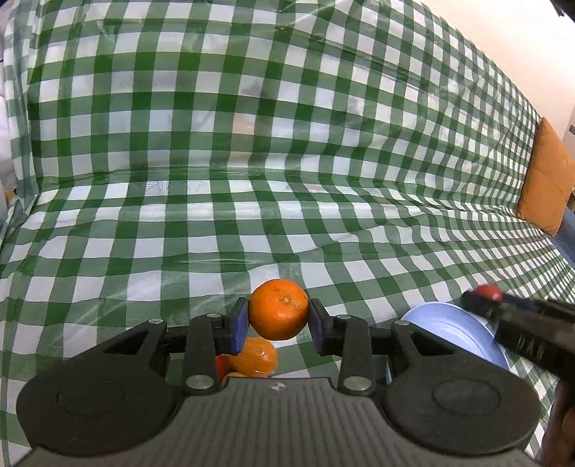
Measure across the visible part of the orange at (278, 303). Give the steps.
Real size ≈ 3.4 cm
Edge pixels: (278, 279), (278, 340)
Apparent size = 340 - 279 = 61 px
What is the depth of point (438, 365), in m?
0.060
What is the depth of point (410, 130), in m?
0.443
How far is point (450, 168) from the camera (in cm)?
52.1
